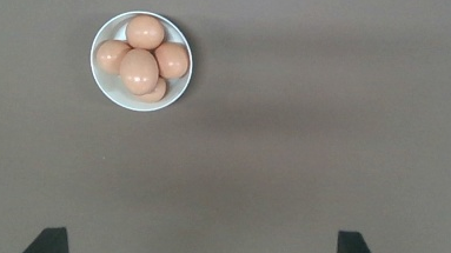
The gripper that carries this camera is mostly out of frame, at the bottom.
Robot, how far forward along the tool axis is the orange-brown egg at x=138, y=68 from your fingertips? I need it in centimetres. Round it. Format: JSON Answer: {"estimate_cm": 35}
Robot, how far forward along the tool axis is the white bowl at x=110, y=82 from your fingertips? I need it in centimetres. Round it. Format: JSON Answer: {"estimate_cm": 39}
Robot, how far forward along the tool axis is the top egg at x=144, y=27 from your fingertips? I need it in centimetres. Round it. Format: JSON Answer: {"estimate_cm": 37}
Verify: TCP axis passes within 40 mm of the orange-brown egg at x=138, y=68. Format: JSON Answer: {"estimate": false}
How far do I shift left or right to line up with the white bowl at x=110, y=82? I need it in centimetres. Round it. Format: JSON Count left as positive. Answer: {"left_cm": 14}
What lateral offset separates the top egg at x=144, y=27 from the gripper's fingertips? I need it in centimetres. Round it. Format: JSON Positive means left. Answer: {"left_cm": 9}
